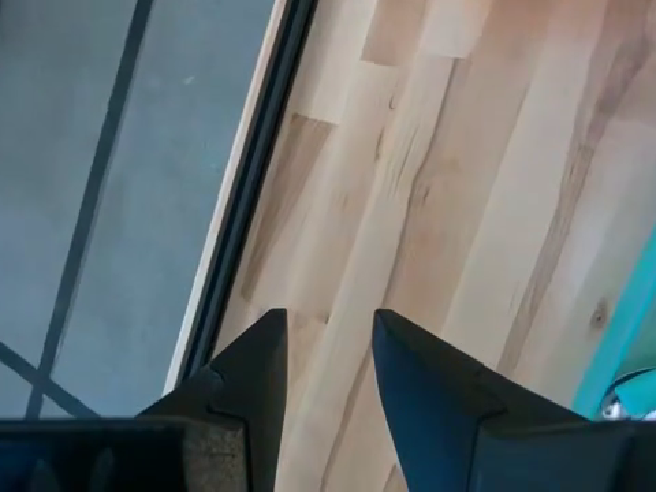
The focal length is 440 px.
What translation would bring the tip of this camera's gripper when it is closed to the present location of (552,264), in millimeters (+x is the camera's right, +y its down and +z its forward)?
(158, -7, 217)

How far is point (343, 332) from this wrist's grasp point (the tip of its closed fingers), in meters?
0.271

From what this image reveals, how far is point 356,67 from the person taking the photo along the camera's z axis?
374 millimetres

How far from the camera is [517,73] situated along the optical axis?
336 mm

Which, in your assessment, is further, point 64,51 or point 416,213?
point 64,51

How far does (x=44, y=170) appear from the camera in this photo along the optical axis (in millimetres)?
1732

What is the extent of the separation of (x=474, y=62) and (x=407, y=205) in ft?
0.387

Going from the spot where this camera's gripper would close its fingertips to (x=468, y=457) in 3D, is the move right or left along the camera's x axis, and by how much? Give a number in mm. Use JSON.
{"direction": "right", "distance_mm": 19}

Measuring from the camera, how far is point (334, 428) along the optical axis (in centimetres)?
37.6

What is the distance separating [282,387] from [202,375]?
27 mm

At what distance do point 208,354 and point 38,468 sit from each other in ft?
1.332

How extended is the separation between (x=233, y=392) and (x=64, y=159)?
1973 millimetres

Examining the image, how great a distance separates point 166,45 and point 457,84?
1489mm

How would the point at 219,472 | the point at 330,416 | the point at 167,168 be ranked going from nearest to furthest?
the point at 219,472, the point at 330,416, the point at 167,168

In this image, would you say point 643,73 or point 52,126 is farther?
point 52,126

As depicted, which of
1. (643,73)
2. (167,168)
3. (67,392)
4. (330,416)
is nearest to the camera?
(643,73)

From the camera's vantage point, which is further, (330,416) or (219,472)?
(330,416)

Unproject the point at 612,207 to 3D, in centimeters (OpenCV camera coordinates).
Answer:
(19.2, -2.6, 31.5)

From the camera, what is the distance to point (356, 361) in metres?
0.371

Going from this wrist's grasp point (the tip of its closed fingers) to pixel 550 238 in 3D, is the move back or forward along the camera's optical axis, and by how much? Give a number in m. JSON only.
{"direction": "forward", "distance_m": 0.217}

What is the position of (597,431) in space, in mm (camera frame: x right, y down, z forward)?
(23, 16, 40)

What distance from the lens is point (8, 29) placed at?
181.4cm

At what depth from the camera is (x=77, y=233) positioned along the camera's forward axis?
65.60 inches

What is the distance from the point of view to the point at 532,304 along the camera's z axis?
330mm

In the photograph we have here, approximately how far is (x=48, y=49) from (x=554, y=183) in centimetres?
207.5

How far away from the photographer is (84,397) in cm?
164.2

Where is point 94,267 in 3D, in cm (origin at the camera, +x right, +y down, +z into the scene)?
(-89.9, 8.2, 162.9)
